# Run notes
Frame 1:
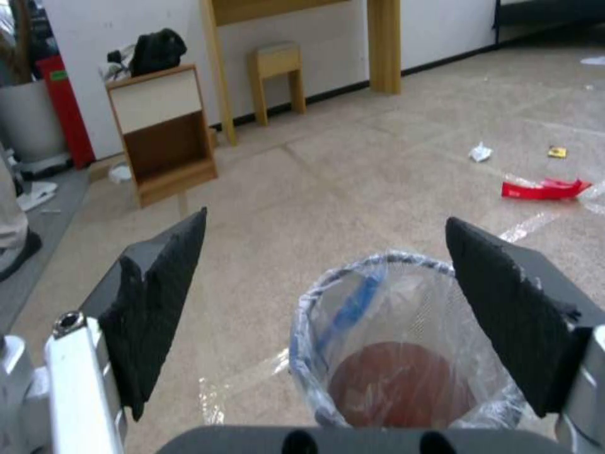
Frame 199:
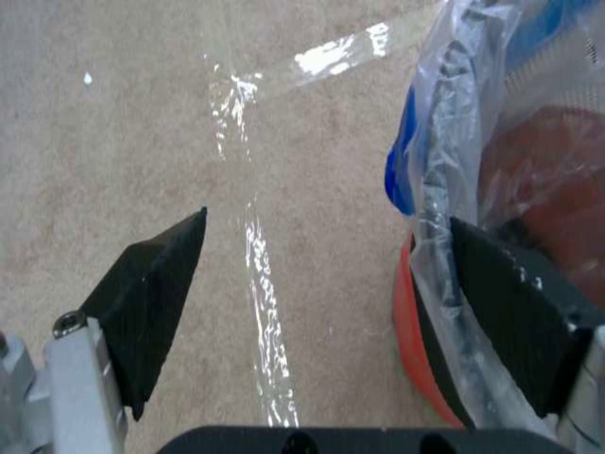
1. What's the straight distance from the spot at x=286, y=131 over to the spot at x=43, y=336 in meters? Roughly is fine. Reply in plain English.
My estimate is 0.4 m.
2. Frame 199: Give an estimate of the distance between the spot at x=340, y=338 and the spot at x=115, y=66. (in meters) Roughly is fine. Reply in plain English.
It comes to 0.5 m.
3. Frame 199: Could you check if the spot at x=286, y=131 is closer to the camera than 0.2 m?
no
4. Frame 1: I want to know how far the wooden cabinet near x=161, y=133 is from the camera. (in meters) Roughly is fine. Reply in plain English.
Around 1.6 m.
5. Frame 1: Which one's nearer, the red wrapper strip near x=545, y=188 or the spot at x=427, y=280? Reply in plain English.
The spot at x=427, y=280 is in front.
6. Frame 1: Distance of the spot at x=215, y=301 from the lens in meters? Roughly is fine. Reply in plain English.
Maybe 0.9 m.
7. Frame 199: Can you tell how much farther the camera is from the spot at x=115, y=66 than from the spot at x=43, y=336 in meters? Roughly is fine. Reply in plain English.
Depth difference is 0.1 m.
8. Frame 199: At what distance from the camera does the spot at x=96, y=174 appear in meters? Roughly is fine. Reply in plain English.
Approximately 0.4 m.
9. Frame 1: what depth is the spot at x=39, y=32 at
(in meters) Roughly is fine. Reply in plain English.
Around 2.0 m.
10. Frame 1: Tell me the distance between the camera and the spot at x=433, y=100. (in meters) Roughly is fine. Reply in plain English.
I'd estimate 2.1 m.
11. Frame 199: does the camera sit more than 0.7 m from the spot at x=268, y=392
no
